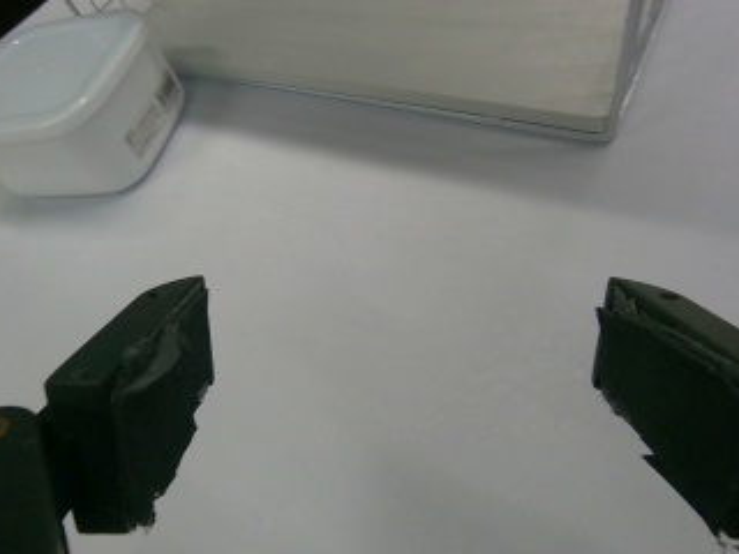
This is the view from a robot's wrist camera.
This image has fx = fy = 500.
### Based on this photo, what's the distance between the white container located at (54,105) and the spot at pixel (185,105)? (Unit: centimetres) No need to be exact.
10

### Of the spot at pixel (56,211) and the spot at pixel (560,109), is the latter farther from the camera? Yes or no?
no

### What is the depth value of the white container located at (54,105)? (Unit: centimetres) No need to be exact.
27

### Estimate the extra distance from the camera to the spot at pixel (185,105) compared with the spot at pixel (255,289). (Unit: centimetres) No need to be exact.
10

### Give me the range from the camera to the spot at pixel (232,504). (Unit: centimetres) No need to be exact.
20

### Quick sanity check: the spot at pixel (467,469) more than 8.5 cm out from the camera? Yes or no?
yes

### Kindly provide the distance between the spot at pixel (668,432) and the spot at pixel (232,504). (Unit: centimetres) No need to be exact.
17

